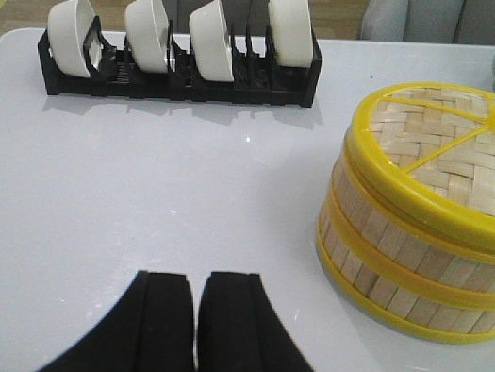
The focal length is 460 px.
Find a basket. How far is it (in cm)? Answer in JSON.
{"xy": [408, 223], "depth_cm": 36.5}
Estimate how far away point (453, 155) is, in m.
0.373
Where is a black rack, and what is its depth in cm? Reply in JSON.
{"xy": [262, 81], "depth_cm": 70.4}
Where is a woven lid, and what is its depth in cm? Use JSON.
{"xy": [420, 147], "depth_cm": 38.3}
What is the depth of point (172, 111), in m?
0.682
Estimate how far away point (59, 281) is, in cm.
46.2
